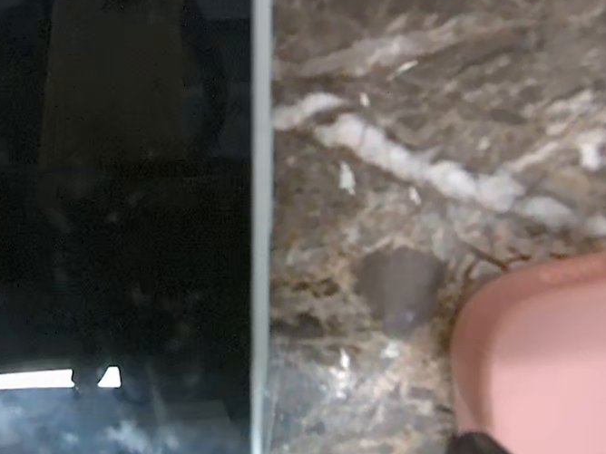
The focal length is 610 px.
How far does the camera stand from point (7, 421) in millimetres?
97

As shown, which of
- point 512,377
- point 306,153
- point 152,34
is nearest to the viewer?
point 152,34

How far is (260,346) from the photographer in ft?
0.338

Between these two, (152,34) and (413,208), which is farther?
(413,208)

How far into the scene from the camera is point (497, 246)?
122 mm

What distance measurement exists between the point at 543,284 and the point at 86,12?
8.8 centimetres

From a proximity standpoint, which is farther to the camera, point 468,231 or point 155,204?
point 468,231

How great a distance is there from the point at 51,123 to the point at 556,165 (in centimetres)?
8.7

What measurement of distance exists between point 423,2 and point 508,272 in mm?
49

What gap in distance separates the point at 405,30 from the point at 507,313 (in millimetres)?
49

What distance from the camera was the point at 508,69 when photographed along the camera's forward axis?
0.111 metres

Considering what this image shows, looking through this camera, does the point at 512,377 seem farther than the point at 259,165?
Yes

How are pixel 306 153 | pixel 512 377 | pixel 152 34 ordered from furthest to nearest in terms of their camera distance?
pixel 512 377, pixel 306 153, pixel 152 34

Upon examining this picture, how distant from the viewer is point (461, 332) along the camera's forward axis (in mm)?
124

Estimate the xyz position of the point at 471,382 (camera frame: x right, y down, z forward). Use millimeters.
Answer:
(28, 25, 125)

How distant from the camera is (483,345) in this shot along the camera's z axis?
0.121 m

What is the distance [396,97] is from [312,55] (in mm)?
16

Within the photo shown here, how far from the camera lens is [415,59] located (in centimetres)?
10.5

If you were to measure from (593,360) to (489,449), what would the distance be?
0.039 metres

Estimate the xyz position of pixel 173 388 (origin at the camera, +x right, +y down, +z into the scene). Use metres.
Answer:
(-0.022, 0.024, 0.102)

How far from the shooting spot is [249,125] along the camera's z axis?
8.9 cm

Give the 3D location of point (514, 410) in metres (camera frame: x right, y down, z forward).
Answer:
(0.035, 0.029, 0.129)

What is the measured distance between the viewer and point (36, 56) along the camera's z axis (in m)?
0.079
